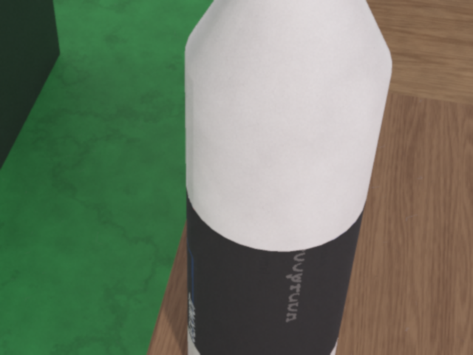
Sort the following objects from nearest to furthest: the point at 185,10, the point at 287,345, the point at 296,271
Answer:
the point at 296,271, the point at 287,345, the point at 185,10

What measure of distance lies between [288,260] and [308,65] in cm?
10.6

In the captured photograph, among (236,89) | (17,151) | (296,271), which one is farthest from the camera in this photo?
(17,151)

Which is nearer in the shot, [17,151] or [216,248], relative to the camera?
[216,248]

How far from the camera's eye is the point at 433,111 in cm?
71.4

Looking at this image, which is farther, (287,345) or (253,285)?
(287,345)

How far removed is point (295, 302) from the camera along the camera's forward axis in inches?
17.30

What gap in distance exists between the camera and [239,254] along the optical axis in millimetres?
416

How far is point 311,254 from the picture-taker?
16.32 inches

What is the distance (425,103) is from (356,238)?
30.6 centimetres

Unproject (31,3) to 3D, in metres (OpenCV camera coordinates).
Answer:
(-0.432, -0.367, 1.900)

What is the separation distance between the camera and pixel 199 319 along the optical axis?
0.48 meters

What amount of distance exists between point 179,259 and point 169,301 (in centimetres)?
3.4

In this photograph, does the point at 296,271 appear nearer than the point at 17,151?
Yes

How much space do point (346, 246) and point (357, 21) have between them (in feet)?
0.40

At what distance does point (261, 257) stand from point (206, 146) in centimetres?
6.3

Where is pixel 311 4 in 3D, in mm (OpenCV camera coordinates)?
(28, -65, 339)

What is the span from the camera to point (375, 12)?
59.89 inches

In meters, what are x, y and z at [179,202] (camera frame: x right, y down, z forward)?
(-0.115, 0.050, 1.829)

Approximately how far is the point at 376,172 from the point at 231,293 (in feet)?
0.84

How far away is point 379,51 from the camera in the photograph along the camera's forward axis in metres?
0.37

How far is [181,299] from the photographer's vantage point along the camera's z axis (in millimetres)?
579

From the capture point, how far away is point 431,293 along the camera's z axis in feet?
1.93
